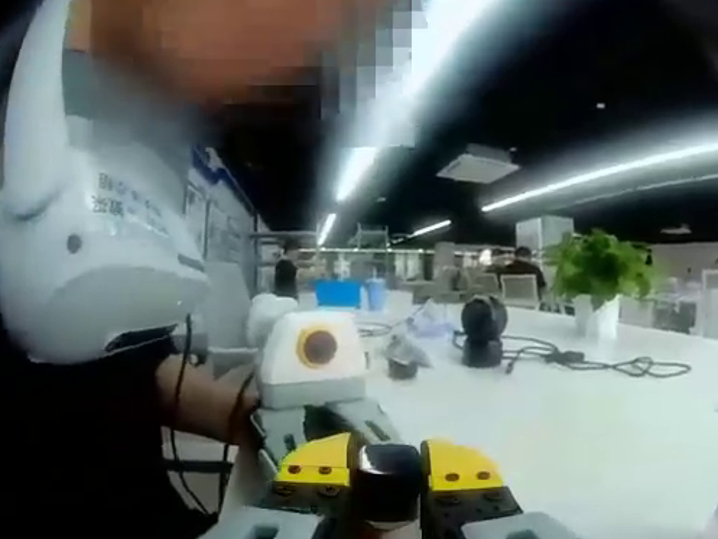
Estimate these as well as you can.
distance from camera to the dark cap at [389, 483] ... 80 mm
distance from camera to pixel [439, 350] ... 696 mm
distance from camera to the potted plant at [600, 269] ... 630 mm
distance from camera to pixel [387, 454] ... 91 mm
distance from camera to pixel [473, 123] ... 3166 mm
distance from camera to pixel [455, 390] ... 434 mm
